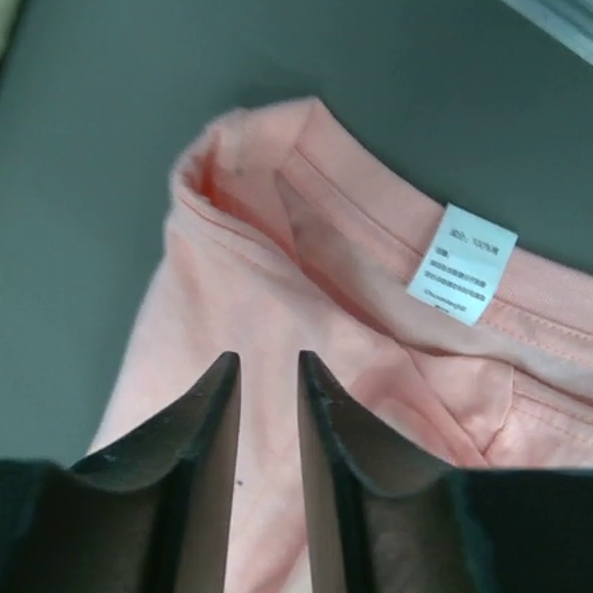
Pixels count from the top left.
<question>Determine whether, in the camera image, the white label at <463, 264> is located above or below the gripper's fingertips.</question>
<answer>above</answer>
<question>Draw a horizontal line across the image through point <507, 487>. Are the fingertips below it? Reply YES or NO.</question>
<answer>NO</answer>
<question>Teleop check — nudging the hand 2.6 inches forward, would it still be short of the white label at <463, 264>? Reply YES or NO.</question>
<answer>NO</answer>
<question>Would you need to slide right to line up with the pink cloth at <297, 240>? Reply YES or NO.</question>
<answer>YES</answer>
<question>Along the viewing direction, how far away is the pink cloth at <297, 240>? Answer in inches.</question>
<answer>7.5 inches</answer>
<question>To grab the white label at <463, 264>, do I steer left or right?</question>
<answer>right</answer>
